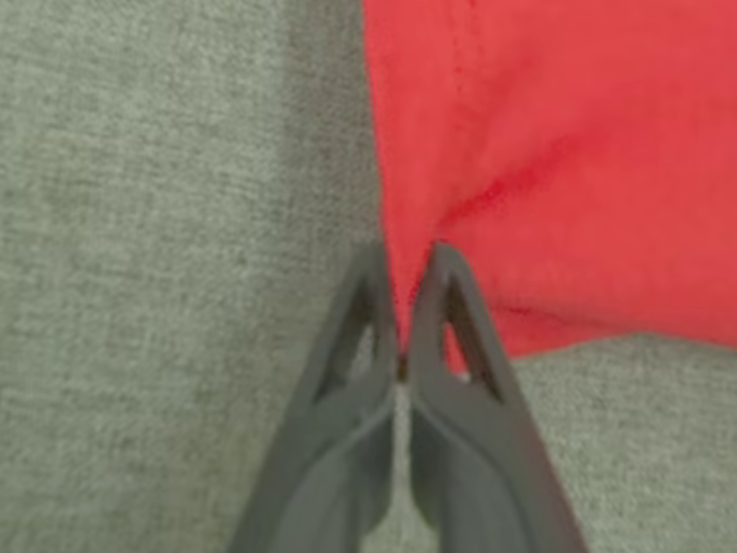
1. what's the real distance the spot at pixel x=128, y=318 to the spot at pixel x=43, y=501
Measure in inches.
Straight line: 0.8 in.
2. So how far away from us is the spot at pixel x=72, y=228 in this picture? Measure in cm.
Approximately 10.0 cm.
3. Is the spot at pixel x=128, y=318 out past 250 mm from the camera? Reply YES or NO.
NO
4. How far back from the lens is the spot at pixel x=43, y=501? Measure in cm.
The camera is 9.7 cm from the spot at pixel x=43, y=501.
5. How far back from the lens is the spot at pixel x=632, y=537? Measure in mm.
Close to 120 mm.
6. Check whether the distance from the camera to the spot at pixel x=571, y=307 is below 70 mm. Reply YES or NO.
NO
